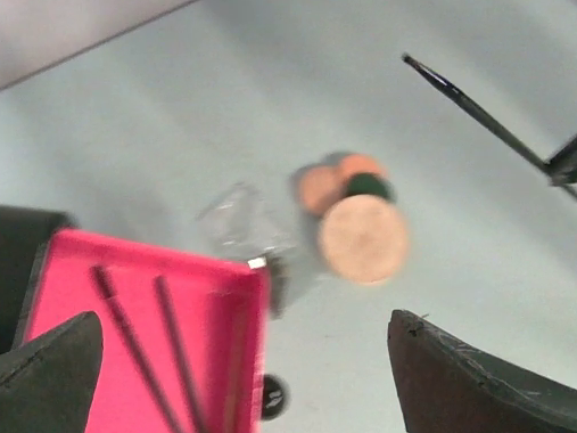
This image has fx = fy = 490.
Straight-line range from the fingertips to the thin black brush stick near 164,297: 7.9 inches.
